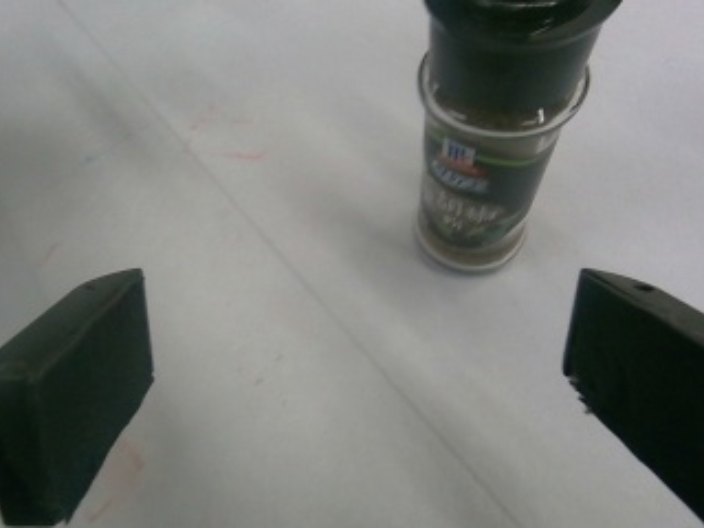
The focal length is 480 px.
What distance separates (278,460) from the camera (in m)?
0.157

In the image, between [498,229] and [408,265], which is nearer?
[498,229]

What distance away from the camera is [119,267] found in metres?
0.201

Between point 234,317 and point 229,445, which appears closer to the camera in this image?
point 229,445

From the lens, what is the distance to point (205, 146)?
231 millimetres

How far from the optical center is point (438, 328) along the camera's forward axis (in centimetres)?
17.5

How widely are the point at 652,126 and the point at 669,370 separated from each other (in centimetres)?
17.6

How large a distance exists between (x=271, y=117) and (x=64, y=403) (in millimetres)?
199

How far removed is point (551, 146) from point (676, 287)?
0.275 feet

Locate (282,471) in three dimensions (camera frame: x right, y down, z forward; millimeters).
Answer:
(-23, 68, 156)

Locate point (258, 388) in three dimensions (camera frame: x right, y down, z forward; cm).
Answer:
(-3.4, 4.5, 17.0)

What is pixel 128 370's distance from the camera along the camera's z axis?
0.252 feet

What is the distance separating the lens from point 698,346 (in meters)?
0.071

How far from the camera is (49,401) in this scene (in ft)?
0.188

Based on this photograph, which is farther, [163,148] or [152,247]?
[163,148]

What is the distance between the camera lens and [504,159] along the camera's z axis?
13.0 centimetres

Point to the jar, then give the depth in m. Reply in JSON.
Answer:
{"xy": [489, 174], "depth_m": 0.136}

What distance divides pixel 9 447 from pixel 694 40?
0.299 meters
